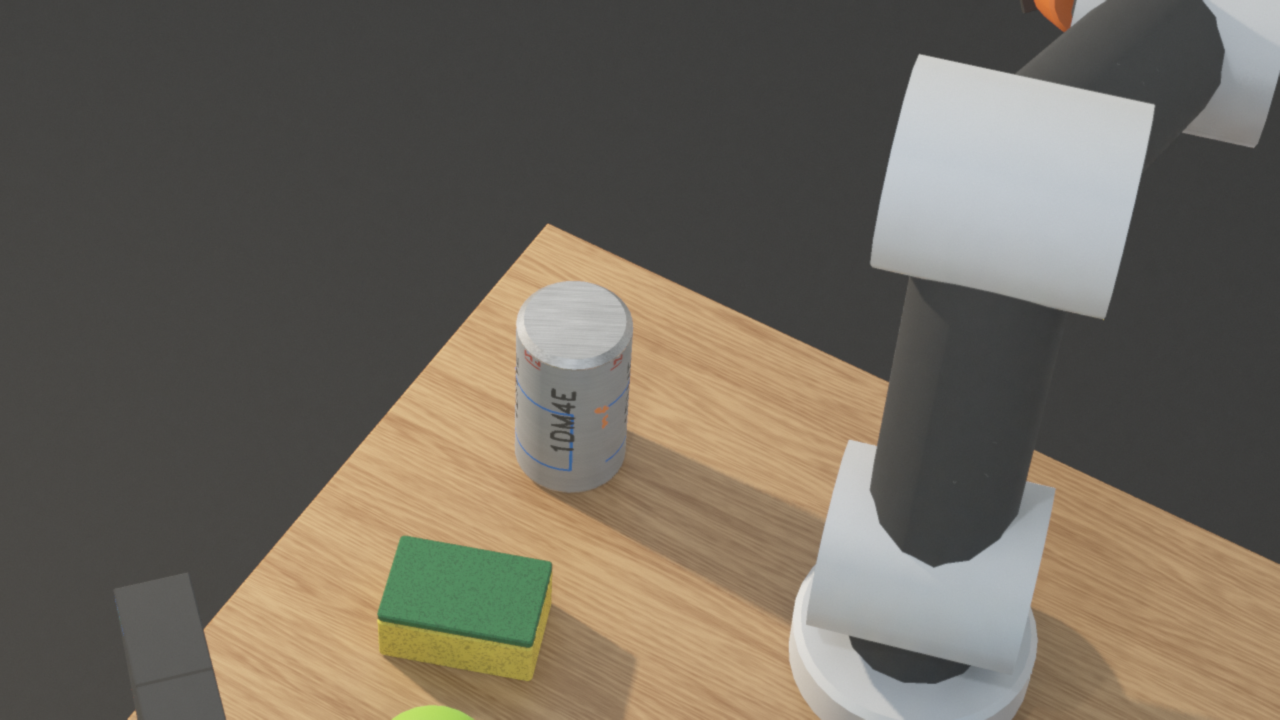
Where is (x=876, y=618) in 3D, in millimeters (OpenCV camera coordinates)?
(125, 136, 1427)

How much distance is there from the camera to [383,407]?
262.8cm

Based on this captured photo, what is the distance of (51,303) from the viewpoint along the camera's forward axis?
269.4 cm

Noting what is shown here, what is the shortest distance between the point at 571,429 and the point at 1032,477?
0.286 metres

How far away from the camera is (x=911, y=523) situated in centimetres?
139.4

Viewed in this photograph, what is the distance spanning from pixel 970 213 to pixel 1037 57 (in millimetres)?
161

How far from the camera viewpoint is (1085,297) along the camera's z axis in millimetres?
1258

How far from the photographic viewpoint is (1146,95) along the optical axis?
134.4 centimetres

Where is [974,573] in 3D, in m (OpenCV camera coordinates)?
(0.174, 0.111, 1.405)

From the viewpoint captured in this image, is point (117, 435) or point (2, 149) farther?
point (2, 149)

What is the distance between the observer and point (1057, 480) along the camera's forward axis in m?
1.623

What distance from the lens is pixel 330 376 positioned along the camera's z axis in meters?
2.650

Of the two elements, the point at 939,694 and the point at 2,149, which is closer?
the point at 939,694

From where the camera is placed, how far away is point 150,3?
297.9cm

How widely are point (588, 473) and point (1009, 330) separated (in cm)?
36.3

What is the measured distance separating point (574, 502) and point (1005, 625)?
0.302 meters

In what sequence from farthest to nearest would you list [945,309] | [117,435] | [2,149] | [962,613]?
1. [2,149]
2. [117,435]
3. [962,613]
4. [945,309]

